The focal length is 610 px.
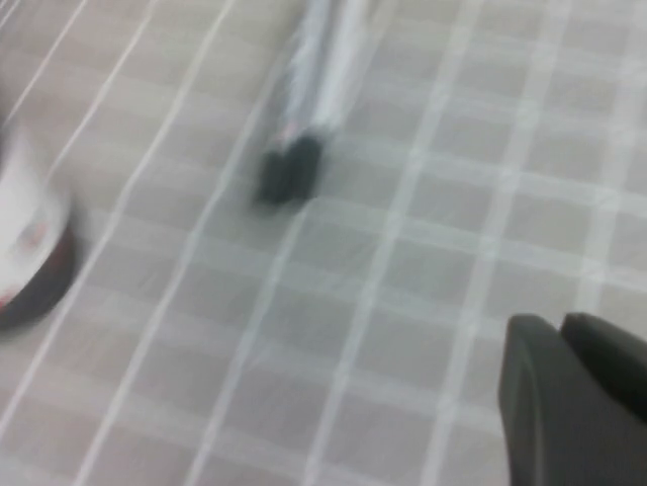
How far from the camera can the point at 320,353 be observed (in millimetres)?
284

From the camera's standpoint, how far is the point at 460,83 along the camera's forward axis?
13.70 inches

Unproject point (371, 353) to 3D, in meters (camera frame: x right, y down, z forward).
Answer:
(0.026, 0.048, 0.282)

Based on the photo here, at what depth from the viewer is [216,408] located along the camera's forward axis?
277 millimetres

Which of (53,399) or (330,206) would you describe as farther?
(330,206)

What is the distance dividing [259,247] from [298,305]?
0.039 meters

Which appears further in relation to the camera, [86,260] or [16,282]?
[86,260]

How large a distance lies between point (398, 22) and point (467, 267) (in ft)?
0.547

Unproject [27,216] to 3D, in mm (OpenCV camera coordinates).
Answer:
(-130, -15, 279)

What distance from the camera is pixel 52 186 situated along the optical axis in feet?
1.127

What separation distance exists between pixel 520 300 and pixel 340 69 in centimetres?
16.3

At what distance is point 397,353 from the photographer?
0.281 metres

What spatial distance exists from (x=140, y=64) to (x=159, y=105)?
1.46 inches

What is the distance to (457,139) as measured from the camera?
0.332m

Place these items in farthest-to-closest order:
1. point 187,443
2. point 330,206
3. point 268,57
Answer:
point 268,57
point 330,206
point 187,443

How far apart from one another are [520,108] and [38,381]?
0.930 ft

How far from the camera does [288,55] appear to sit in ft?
1.217

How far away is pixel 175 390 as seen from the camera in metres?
0.284

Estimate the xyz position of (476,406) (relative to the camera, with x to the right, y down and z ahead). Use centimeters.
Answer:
(7.0, 6.8, 26.6)

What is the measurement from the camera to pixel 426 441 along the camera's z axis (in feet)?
0.856

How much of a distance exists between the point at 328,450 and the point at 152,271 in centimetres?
12.7

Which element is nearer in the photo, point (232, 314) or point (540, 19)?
point (232, 314)

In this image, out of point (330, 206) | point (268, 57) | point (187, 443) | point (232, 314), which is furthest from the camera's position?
point (268, 57)
